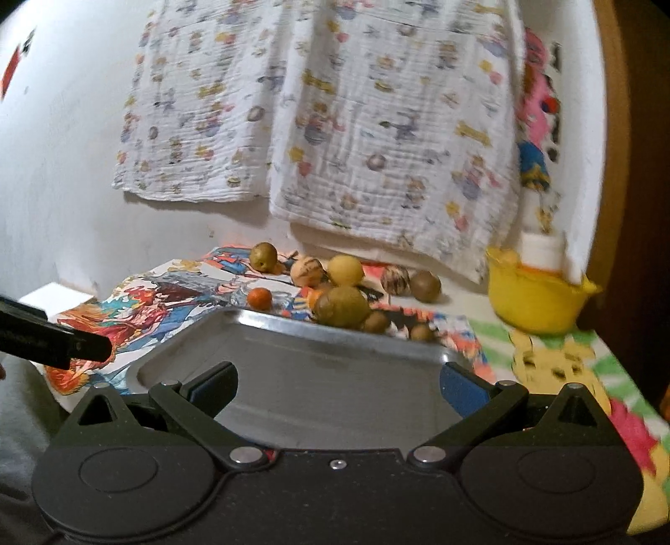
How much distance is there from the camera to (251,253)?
1.800ft

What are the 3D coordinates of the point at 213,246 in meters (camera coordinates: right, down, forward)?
(-0.294, -0.100, 0.691)

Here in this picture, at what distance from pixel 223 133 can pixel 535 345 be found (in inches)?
28.16

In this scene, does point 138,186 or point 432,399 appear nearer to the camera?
point 432,399

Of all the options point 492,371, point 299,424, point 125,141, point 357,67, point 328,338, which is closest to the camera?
point 299,424

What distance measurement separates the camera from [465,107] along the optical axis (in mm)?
467

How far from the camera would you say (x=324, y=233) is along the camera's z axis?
0.603 metres

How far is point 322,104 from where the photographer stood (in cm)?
50.9

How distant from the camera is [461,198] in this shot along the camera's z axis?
1.709ft

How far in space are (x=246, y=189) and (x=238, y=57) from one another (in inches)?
12.68

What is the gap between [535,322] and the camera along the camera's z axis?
0.411 m

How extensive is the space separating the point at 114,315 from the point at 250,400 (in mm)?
242

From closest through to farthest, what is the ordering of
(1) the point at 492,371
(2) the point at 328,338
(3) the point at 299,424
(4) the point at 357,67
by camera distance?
(3) the point at 299,424
(1) the point at 492,371
(2) the point at 328,338
(4) the point at 357,67

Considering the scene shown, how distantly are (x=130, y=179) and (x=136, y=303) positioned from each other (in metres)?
0.525

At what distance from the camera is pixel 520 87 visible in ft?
1.414

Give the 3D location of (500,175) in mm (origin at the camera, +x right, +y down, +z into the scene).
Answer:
(288, -204, 482)

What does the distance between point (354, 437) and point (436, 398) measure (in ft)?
0.325

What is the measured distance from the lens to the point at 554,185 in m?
0.493

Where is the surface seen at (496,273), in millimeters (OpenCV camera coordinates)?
(253, -24, 462)

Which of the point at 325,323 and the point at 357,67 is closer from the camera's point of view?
the point at 325,323

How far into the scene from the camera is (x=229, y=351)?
0.311 metres

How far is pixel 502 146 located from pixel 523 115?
4.05 inches
